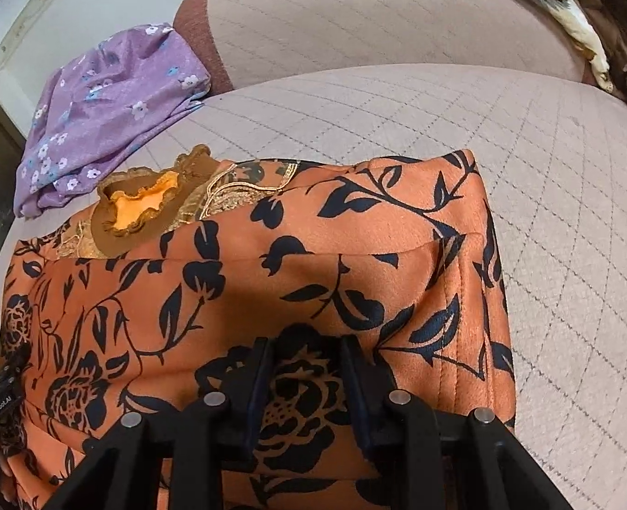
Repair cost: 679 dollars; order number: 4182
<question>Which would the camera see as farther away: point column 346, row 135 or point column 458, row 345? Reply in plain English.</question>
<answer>Point column 346, row 135, I'd say.</answer>
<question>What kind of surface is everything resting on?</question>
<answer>The things are on a pale, upholstered surface with diamond-pattern stitching, like a sofa.</answer>
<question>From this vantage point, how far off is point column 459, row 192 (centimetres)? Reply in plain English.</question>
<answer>13.2 cm, roughly.</answer>
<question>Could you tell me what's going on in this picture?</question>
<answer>A black gripper is in front of a folded orange fabric with a dark floral pattern, with a purple flowered cloth lying behind it.</answer>
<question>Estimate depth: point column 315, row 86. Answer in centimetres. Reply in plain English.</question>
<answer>About 29.1 cm.</answer>
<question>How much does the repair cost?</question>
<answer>679 dollars</answer>
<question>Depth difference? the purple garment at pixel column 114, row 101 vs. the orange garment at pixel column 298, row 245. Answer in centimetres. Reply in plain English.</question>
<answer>by 15.0 cm</answer>
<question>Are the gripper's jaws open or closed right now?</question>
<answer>They are open.</answer>
